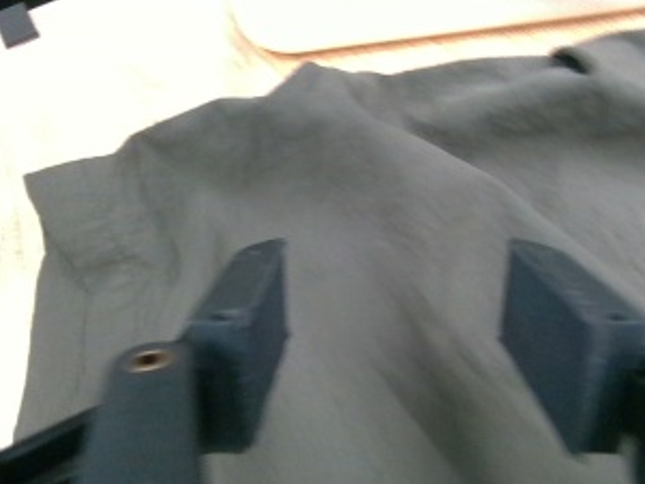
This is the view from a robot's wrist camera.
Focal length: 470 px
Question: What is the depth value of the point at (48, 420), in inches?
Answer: 6.3 in

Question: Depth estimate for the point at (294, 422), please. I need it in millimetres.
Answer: 144 mm

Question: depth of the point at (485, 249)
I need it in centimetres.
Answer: 16.2 cm

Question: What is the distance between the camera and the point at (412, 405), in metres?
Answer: 0.141 m

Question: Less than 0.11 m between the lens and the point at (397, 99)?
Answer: nope

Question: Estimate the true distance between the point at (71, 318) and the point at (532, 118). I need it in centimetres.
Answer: 20.1 cm

